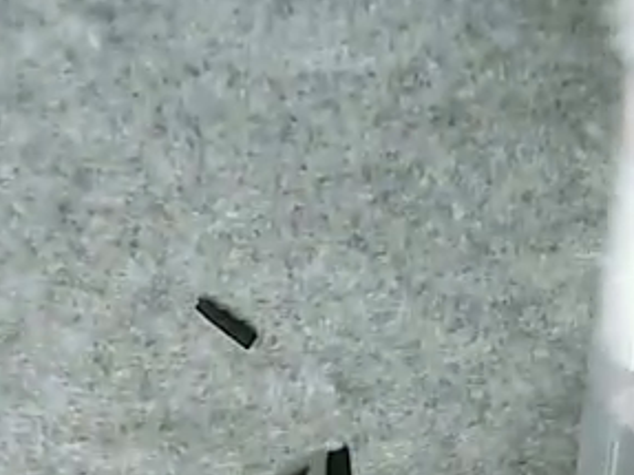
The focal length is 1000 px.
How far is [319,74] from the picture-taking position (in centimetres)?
16.9

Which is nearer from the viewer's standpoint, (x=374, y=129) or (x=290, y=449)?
(x=374, y=129)

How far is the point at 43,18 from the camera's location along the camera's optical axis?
16.9 cm

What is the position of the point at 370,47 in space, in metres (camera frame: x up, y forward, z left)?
(0.031, 0.166, -0.009)

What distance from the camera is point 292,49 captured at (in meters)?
0.17

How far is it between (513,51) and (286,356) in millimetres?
70

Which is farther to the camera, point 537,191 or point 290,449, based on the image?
point 290,449

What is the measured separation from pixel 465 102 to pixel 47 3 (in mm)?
69

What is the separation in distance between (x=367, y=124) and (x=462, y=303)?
38 mm

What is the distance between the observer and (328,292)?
0.18 meters

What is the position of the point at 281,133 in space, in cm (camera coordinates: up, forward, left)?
(1.7, 17.3, 0.6)

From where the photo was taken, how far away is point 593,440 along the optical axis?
0.19m

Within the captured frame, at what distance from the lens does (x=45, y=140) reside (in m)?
0.18

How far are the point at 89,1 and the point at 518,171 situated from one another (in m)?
0.07

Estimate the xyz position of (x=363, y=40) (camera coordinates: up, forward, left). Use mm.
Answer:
(32, 166, -8)

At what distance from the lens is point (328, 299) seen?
7.30 inches

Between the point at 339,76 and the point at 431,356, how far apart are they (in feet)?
0.18

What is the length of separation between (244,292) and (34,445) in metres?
0.06

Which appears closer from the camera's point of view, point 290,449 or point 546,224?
point 546,224

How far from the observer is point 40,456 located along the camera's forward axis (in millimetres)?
205

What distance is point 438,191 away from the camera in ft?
0.57
